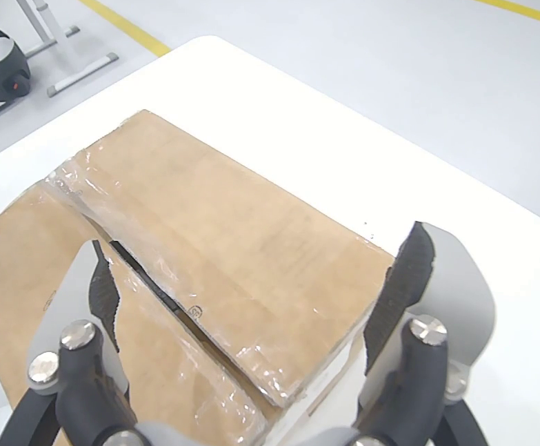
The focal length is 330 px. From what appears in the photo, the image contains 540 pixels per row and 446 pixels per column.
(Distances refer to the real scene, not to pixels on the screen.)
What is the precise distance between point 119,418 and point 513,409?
364 mm

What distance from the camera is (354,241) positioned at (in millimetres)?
229

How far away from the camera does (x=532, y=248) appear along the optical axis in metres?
0.373

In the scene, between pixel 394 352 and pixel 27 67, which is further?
pixel 27 67

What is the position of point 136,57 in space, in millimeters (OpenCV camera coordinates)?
(-828, -1000, 1981)

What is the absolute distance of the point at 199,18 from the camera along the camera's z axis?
7.037ft

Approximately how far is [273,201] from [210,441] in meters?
0.163

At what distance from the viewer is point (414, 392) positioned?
0.229ft

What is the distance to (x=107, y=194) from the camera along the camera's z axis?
287 millimetres

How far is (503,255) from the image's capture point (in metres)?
0.374

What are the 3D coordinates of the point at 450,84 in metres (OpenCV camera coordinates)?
(0.779, -0.601, 1.472)

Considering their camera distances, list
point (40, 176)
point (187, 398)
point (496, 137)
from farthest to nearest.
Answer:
point (496, 137) > point (40, 176) > point (187, 398)

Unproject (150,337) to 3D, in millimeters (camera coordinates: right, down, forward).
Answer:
(-80, 75, 208)

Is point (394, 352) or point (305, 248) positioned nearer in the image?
point (394, 352)

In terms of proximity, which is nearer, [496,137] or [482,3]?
[496,137]

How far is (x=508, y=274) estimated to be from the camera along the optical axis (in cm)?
36.2

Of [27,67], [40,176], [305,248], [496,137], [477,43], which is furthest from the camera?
[27,67]

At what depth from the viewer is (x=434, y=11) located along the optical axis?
1808 millimetres

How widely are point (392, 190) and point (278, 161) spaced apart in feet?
0.556

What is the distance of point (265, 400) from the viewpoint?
178 millimetres

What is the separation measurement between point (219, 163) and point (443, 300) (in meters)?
0.237

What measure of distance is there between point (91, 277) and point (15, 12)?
154.69 inches

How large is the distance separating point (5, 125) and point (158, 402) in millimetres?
2309
